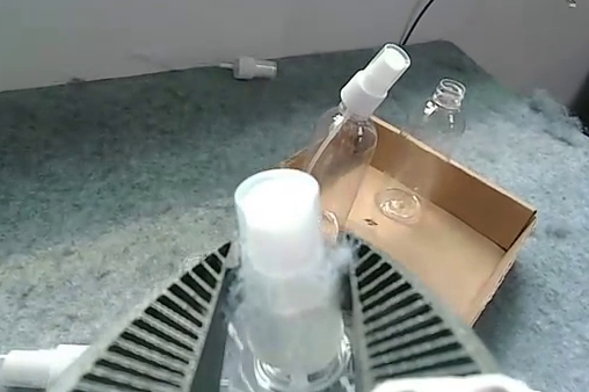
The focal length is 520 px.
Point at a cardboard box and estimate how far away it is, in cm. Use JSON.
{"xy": [470, 233], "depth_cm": 41.0}
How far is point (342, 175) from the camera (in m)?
0.33
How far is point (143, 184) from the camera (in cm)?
37.6
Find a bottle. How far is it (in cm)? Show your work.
Position in the image: (341, 152)
Opposite edges: (319, 123), (375, 145)
Size in the image = sqrt((375 - 319)^2 + (145 - 123)^2) = 60 px
True size: about 3.8 cm
Depth = focal length * true size / size in the image = 520 * 3.8 / 60 = 32.9 cm
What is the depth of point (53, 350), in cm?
25.0
